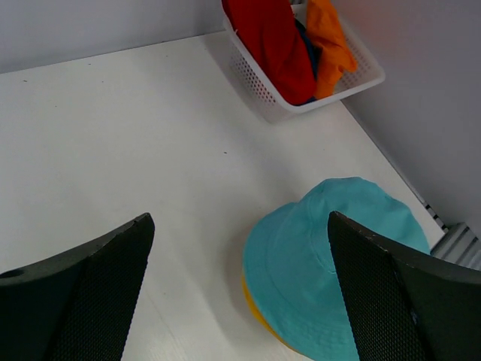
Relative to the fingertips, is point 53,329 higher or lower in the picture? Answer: lower
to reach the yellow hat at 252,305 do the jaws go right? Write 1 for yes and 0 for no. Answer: 1
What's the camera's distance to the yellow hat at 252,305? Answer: ~393 millimetres
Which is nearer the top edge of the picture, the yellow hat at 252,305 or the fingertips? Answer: the fingertips
